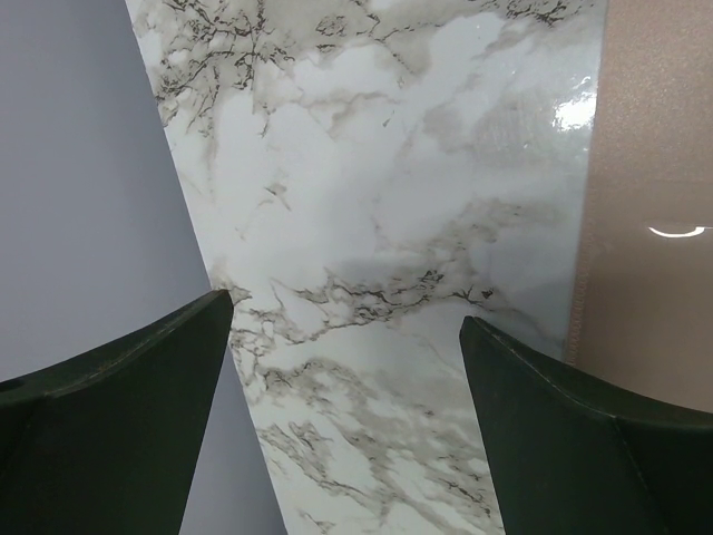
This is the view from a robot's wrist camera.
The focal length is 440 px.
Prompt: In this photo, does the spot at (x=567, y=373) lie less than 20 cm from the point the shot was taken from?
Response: Yes.

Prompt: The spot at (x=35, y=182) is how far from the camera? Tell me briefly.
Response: The camera depth at the spot at (x=35, y=182) is 23.8 cm.

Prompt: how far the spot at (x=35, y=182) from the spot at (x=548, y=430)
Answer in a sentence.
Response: Measured in 3D, the distance from the spot at (x=35, y=182) to the spot at (x=548, y=430) is 27.7 cm.

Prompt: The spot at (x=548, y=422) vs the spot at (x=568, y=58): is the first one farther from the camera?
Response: No.

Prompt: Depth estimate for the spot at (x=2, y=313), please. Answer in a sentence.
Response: In this image, the depth of the spot at (x=2, y=313) is roughly 22.5 cm.

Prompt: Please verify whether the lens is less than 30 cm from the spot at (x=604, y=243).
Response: Yes.

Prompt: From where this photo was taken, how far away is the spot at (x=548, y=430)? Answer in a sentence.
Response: The spot at (x=548, y=430) appears at a camera distance of 8.2 cm.

